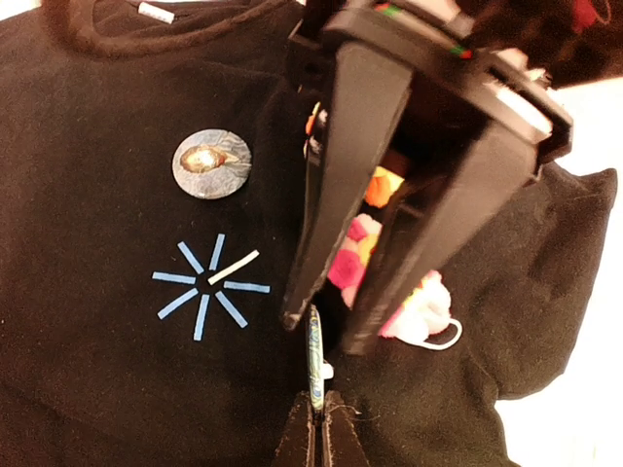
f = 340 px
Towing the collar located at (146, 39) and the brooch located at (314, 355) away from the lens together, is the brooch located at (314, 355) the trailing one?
Yes
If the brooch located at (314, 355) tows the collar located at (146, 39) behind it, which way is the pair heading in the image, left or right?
Right
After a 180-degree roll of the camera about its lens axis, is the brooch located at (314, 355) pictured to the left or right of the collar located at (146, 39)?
Left
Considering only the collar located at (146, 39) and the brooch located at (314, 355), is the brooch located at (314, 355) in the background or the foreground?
The foreground
